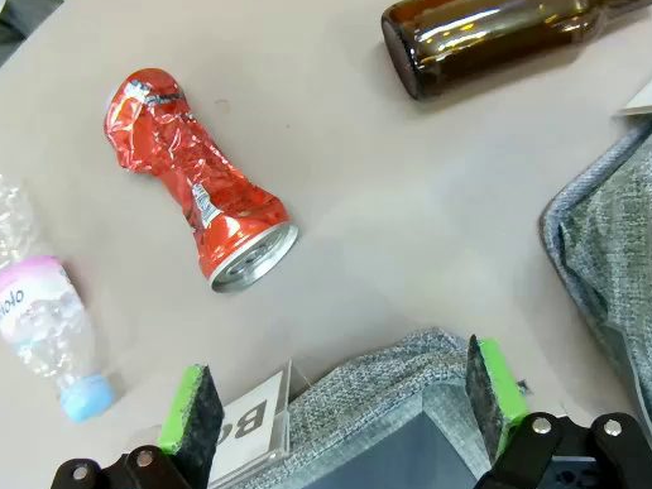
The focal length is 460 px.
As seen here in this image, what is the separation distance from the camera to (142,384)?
0.26 metres

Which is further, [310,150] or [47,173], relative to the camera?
[47,173]

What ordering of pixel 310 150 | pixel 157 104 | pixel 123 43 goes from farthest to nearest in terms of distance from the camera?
pixel 123 43 > pixel 310 150 > pixel 157 104

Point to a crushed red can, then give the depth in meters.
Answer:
(200, 188), 0.212 meters

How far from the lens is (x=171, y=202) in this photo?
26.3cm

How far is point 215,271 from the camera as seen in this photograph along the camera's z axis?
8.34 inches

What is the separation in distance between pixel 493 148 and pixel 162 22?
232 millimetres

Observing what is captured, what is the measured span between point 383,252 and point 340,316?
4.1 cm

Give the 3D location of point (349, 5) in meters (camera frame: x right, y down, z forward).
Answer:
(0.015, -0.148, 0.257)

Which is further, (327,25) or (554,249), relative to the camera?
(327,25)

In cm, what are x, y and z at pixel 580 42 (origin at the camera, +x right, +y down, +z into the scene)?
(14.0, -11.1, 20.7)

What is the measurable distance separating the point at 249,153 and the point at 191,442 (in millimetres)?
184

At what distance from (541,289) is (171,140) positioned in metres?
0.21

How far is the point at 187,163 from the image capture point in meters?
0.22

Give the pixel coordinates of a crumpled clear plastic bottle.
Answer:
(33, 301)

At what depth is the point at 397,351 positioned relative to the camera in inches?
8.57

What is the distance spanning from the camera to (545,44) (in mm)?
203

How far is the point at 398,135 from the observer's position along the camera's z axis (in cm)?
24.6

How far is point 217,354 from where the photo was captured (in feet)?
0.82
